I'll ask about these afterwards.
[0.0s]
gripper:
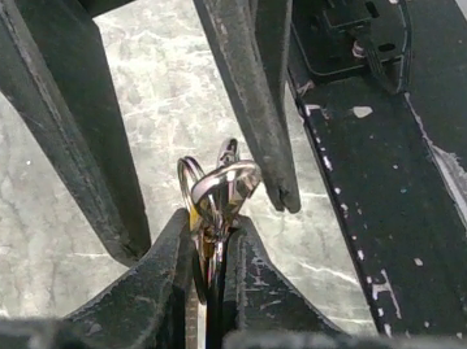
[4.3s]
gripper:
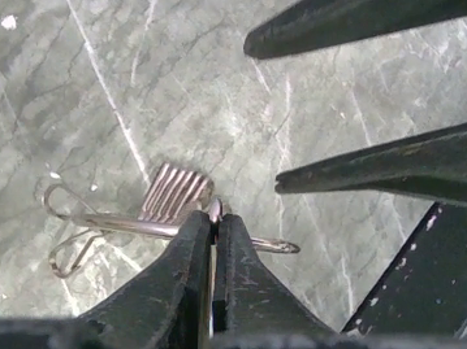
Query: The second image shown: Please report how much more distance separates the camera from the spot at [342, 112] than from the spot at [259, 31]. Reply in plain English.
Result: Looks like 15.4 centimetres.
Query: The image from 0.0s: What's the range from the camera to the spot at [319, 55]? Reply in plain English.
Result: About 36.1 centimetres.
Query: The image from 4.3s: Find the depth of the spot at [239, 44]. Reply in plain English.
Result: Around 28.4 centimetres.
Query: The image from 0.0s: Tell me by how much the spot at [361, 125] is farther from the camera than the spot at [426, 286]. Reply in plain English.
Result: About 5.3 centimetres further away.
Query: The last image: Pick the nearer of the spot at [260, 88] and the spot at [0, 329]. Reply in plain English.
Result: The spot at [0, 329] is closer to the camera.
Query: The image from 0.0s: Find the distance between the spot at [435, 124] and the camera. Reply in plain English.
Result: I'd say 33.2 centimetres.
